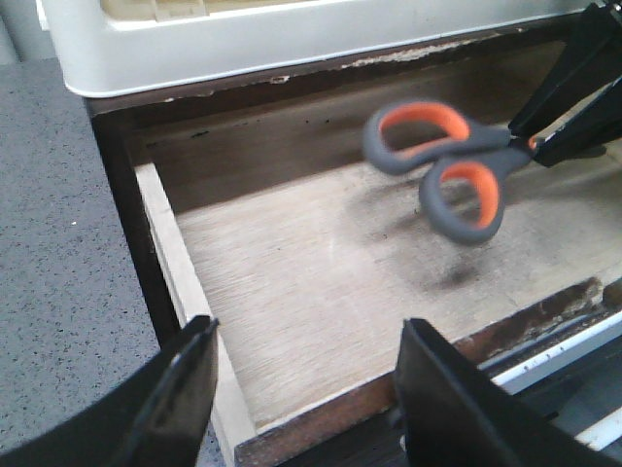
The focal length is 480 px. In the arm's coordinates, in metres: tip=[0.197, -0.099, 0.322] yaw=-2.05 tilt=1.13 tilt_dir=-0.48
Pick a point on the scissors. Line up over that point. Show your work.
Scissors: at (478, 153)
Where the gripper would land: (306, 399)
Offset right in the image: about 0.090 m
Offset up in the image: about 0.143 m
Image right, in the arm's axes = (cos(yaw), sin(yaw)) = (cos(-2.05), sin(-2.05)) = (-0.461, -0.887)
Image up, in the arm's axes = (-sin(yaw), cos(yaw)) = (0.887, -0.461)
Move = offset right * image right + offset up * image up = 0.090 * (-0.461, -0.887) + 0.143 * (0.887, -0.461) = (0.085, -0.146) m
Goal = tip + move = (0.197, -0.099) + (0.085, -0.146) = (0.282, -0.245) m
Length of the move = sqrt(0.085^2 + (-0.146)^2) = 0.169 m
Lined up before the move (within 0.02 m)? 0.169 >= 0.02, so no
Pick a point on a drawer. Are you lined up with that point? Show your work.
Drawer: at (284, 238)
Where the gripper would land: (306, 399)
Offset right in the image: about -0.012 m
Offset up in the image: about 0.118 m
Image right, in the arm's axes = (cos(yaw), sin(yaw)) = (cos(-2.05), sin(-2.05)) = (-0.461, -0.887)
Image up, in the arm's axes = (-sin(yaw), cos(yaw)) = (0.887, -0.461)
Move = offset right * image right + offset up * image up = -0.012 * (-0.461, -0.887) + 0.118 * (0.887, -0.461) = (0.110, -0.044) m
Goal = tip + move = (0.197, -0.099) + (0.110, -0.044) = (0.307, -0.143) m
Length of the move = sqrt(0.110^2 + (-0.044)^2) = 0.118 m
Lined up (within 0.02 m)? 0.118 >= 0.02, so no
